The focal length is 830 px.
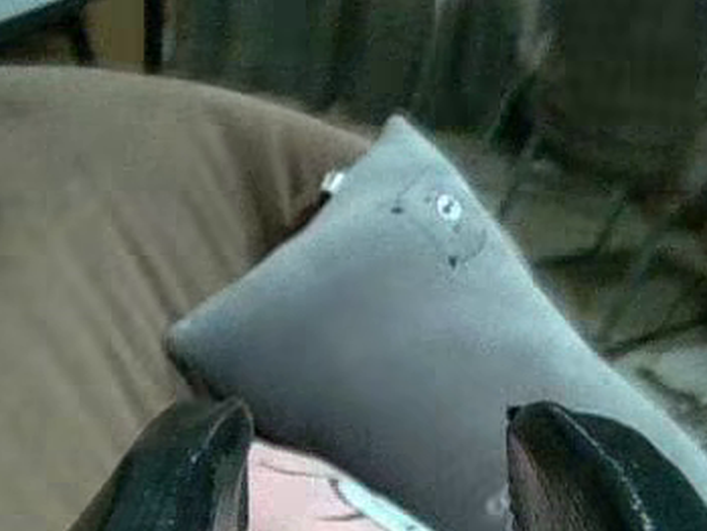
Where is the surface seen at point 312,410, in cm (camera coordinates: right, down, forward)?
(-2.8, 9.8, 55.5)

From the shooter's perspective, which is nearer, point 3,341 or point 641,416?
point 3,341

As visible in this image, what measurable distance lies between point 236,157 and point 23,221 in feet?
0.752

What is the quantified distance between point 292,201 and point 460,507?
28.0 cm

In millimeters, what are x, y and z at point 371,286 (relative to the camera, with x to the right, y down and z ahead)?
(12, 15, 570)

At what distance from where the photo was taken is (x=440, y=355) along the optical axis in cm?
56.6

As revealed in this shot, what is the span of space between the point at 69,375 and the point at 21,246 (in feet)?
0.259

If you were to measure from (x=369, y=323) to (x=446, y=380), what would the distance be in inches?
2.55

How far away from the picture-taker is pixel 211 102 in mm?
702

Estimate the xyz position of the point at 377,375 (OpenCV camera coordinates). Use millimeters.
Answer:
(16, 74, 554)

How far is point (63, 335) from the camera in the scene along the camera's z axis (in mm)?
465

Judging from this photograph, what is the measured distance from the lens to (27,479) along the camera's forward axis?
1.284 ft

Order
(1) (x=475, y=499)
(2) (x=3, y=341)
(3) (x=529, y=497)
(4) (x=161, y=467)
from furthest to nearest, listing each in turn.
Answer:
(1) (x=475, y=499)
(2) (x=3, y=341)
(3) (x=529, y=497)
(4) (x=161, y=467)

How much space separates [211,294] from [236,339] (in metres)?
0.073

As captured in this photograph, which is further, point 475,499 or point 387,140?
point 387,140

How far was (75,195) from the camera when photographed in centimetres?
52.9

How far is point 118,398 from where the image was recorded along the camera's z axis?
0.493 meters

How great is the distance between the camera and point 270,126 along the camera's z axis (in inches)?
27.97

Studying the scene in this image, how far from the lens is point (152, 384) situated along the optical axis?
1.746ft

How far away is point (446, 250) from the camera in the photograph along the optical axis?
0.608m

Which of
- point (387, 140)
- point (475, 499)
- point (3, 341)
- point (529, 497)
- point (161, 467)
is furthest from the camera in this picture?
point (387, 140)

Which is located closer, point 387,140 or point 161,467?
point 161,467

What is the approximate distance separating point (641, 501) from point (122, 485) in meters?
0.047
